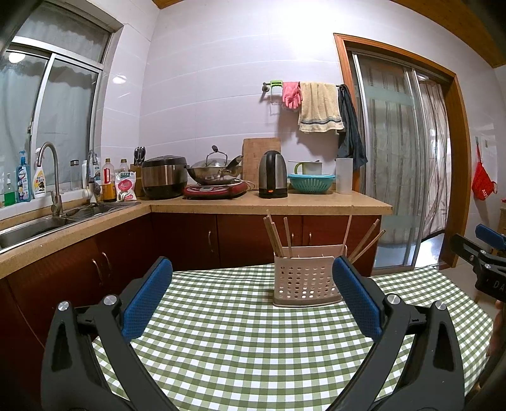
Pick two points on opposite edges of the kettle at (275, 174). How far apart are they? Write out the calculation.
Real span ≈ 14.2 cm
Endpoints: (258, 174), (286, 174)
Span in pixels = 286 − 258 = 28 px
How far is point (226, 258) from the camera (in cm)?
86.2
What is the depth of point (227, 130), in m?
1.310
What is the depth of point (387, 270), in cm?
144.9
